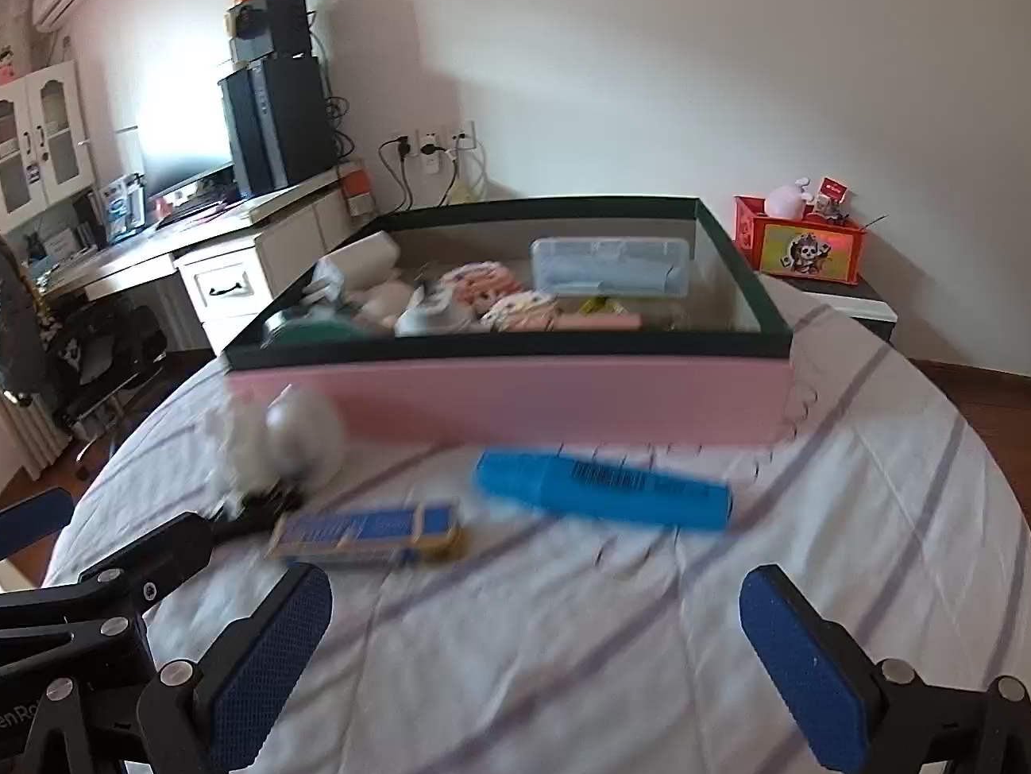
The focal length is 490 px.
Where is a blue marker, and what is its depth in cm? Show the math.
Position in the image: (561, 483)
Opposite edges: (476, 468), (730, 513)
Span in pixels = √((730 − 476)² + (513 − 468)²) = 258 px
Physical span ≈ 10.3 cm
Distance = focal length × physical span / span in pixels = 490 × 10.3 / 258 = 19.6 cm
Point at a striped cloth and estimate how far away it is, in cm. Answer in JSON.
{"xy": [547, 723], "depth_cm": 12.7}
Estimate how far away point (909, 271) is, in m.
1.155
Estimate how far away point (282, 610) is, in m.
0.084
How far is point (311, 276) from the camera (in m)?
0.294
